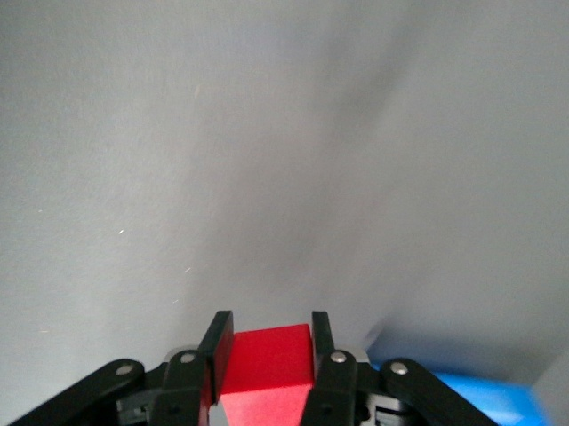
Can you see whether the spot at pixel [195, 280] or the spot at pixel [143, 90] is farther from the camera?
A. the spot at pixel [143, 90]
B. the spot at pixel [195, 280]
B.
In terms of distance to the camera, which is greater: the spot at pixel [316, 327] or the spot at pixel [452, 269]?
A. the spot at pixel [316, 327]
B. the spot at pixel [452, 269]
B.
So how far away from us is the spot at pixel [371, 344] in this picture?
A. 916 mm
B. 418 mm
B.
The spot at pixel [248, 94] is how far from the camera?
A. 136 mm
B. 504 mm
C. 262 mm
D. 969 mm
C.
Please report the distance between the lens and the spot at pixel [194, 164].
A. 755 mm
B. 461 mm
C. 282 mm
C.
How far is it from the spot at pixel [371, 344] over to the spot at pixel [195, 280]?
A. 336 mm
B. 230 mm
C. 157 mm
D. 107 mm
B.
